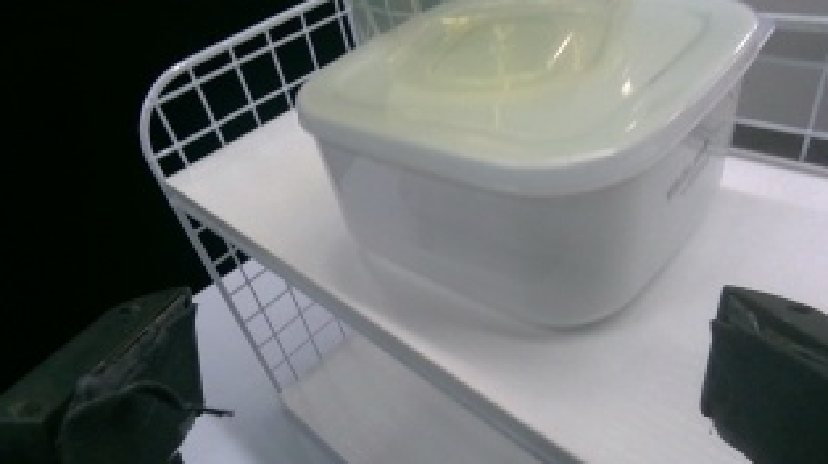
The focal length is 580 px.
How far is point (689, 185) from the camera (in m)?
0.17
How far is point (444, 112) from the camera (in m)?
0.16
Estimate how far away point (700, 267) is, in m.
0.18
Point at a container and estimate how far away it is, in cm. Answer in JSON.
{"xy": [526, 177], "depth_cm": 13.3}
